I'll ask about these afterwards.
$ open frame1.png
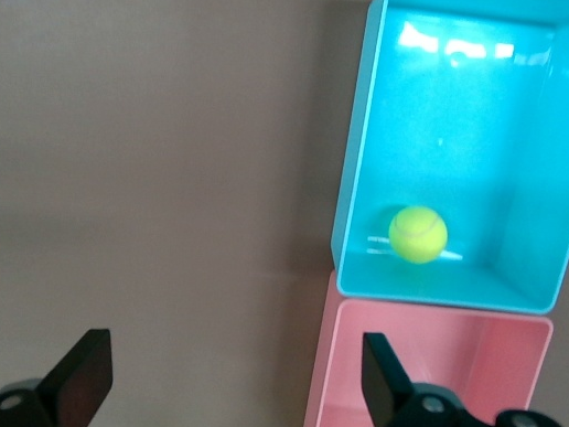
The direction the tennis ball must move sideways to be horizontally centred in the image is left.
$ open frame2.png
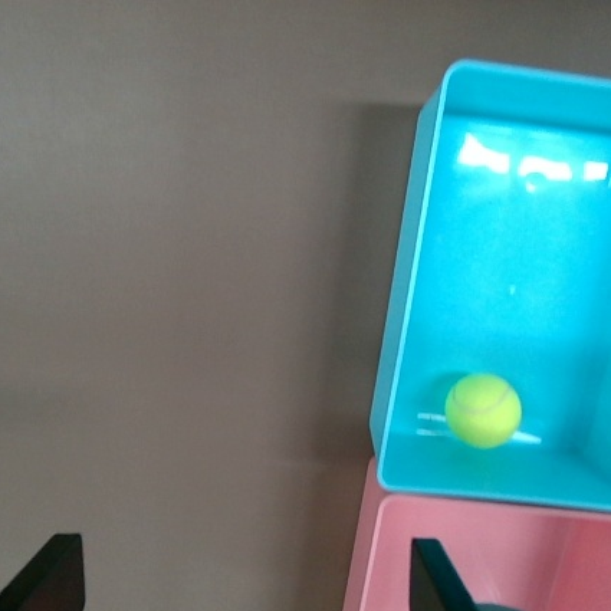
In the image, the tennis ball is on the right.
